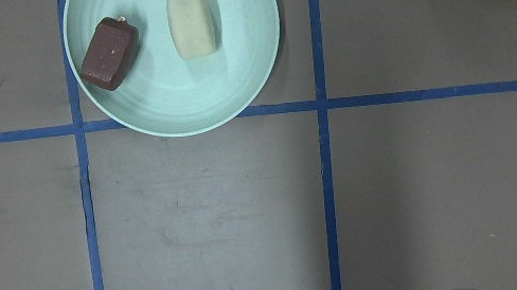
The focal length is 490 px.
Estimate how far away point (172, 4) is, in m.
0.437
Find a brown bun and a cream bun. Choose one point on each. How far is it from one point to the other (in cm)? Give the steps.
Brown bun: pixel (110, 53), depth ≈ 43.5 cm
Cream bun: pixel (193, 24), depth ≈ 43.3 cm
Gap in the image plane ≈ 7.8 cm
Depth gap = 43.5 - 43.3 = 0.2 cm
Distance = sqrt(gap in the image plane^2 + depth gap^2) = sqrt(7.8^2 + 0.2^2) = 7.8 cm
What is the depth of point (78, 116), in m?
0.486
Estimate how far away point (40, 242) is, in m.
0.498
